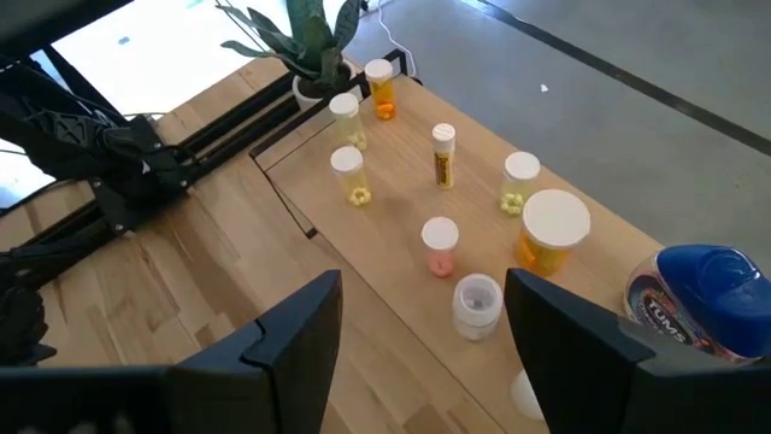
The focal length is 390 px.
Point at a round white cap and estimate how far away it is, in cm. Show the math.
Location: (440, 234)
Opposite edges: (422, 233), (458, 233)
Size in pixels = 458 - 422 = 36 px
Physical size ~ 2.6 cm
Distance from the camera = focal length * physical size / size in pixels = 390 * 2.6 / 36 = 28.2 cm
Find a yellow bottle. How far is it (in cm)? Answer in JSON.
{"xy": [442, 133], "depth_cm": 31.2}
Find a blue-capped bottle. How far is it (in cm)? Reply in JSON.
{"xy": [696, 297], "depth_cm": 21.5}
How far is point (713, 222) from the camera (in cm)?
134.4
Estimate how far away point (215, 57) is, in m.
2.14
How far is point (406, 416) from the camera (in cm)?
41.2
